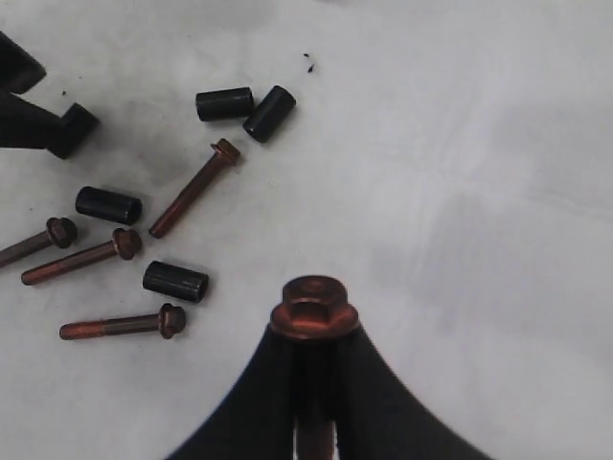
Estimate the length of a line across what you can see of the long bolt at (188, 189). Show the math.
Actual size ≈ 7.3 cm
Opposite edges: (149, 230), (232, 145)
Size in pixels = sqrt((232 - 149)^2 + (230 - 145)^2) = 119 px
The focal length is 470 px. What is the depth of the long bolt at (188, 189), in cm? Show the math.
Distance = focal length * actual size / size in pixels = 470 * 7.3 / 119 = 28.8 cm
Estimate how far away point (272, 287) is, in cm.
28.4
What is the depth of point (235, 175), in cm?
29.7
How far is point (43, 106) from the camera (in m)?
0.304
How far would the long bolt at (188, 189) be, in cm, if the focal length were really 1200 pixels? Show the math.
Distance = focal length * actual size / size in pixels = 1200 * 7.3 / 119 = 73.6 cm
